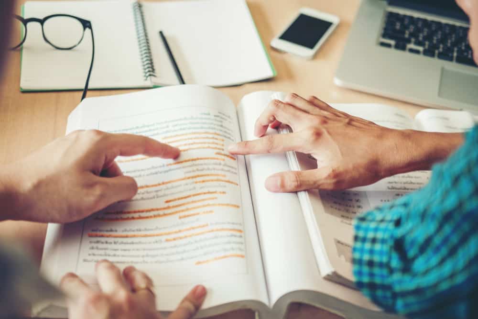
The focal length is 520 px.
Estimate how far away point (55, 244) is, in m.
0.555
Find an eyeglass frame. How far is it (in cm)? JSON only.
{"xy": [42, 22], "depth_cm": 75.6}
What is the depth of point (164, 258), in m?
0.550
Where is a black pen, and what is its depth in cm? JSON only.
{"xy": [172, 58], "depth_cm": 74.8}
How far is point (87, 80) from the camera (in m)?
0.709
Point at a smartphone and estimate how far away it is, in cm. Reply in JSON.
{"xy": [306, 32], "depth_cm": 81.9}
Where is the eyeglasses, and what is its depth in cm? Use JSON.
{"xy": [56, 34], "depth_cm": 77.2}
